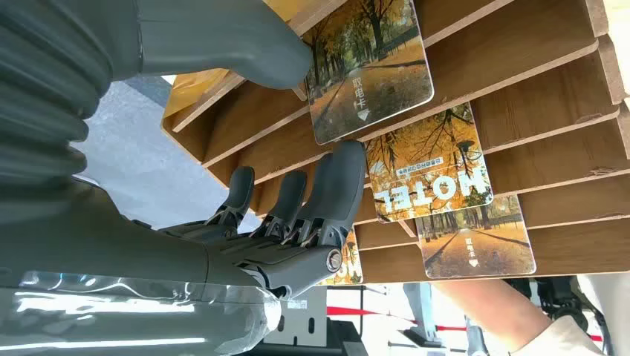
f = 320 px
How far from the camera would you say the HOTEL card at 431,167 is?
(1) 5.1 centimetres
(2) 14.7 centimetres
(3) 8.7 centimetres
(4) 25.1 centimetres
Answer: (2)
From the camera's point of view, which is nearer: the spot at pixel 525,262 or the spot at pixel 583,133?
(1) the spot at pixel 525,262
(2) the spot at pixel 583,133
Answer: (2)
Which of these two is further from the camera: the spot at pixel 571,167, the spot at pixel 546,17?
(1) the spot at pixel 571,167
(2) the spot at pixel 546,17
Answer: (1)
Say which is more distant from the camera: the spot at pixel 414,184 or the spot at pixel 564,24.
(1) the spot at pixel 564,24
(2) the spot at pixel 414,184
Answer: (2)
Looking at this photo, what's the depth of the spot at pixel 596,73?
(1) 24.9 centimetres
(2) 11.8 centimetres
Answer: (2)
